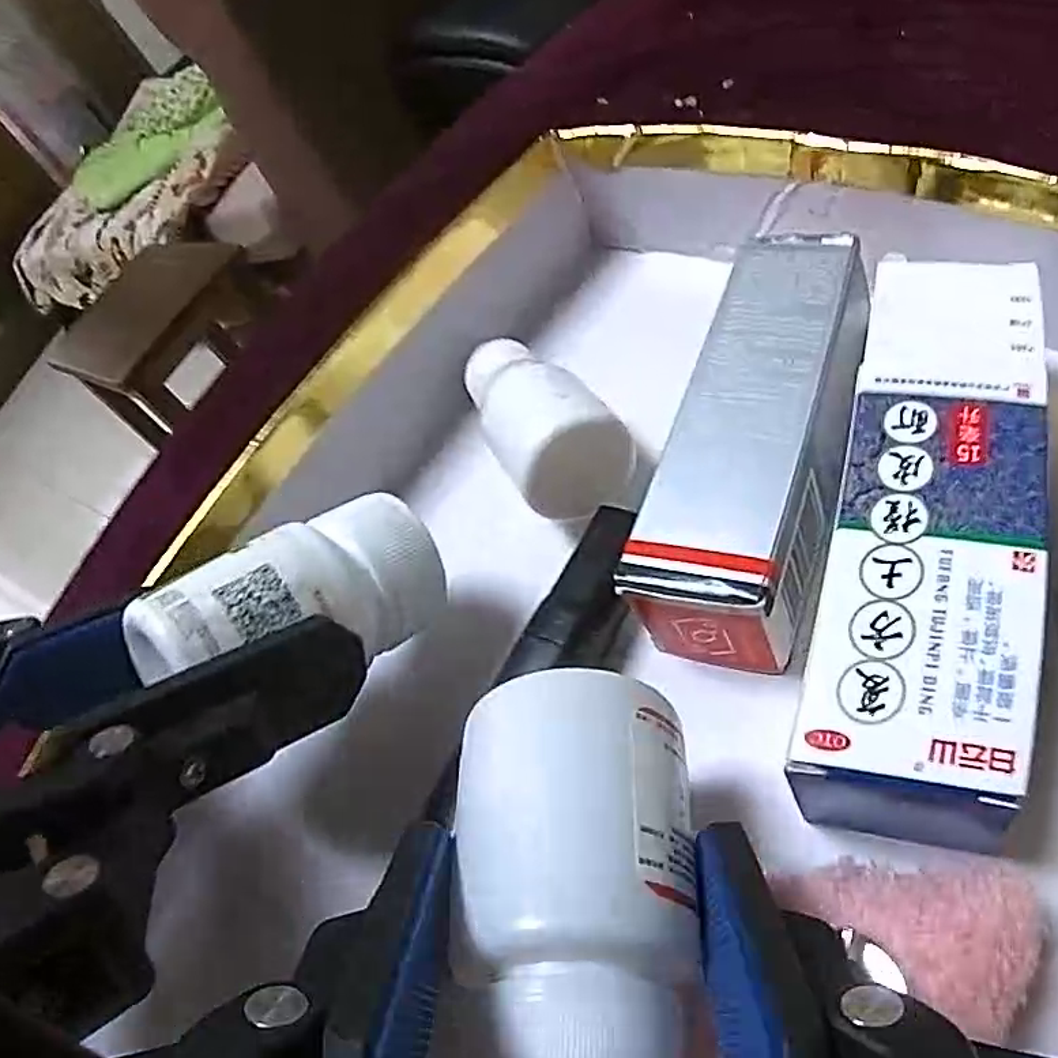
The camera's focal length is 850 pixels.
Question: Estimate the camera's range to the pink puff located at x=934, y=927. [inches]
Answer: around 4.1 inches

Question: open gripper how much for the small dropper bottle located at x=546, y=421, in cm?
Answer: around 2.4 centimetres

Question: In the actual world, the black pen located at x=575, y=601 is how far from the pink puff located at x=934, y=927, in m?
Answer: around 0.088 metres

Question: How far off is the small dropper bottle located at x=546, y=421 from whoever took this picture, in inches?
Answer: around 6.3 inches

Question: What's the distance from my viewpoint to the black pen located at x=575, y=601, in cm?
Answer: around 15.9 centimetres

